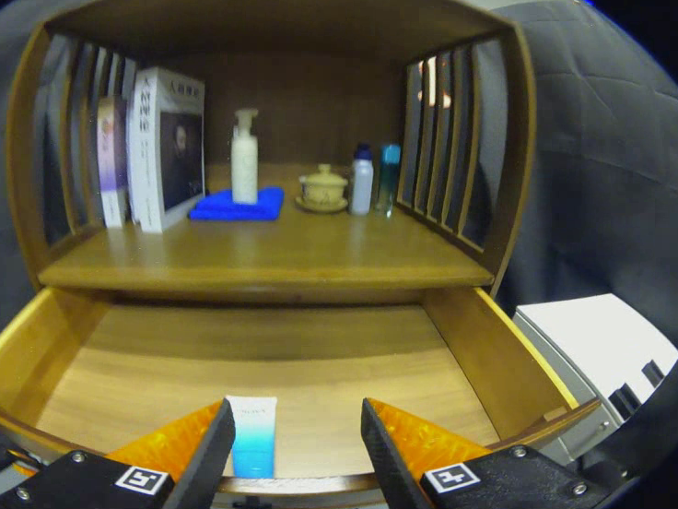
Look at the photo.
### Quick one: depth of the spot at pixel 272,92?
50 cm

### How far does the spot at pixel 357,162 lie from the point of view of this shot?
48 cm

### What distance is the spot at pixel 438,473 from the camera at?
6 cm

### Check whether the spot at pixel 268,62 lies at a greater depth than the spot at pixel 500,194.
yes

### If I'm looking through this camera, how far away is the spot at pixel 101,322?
32 cm

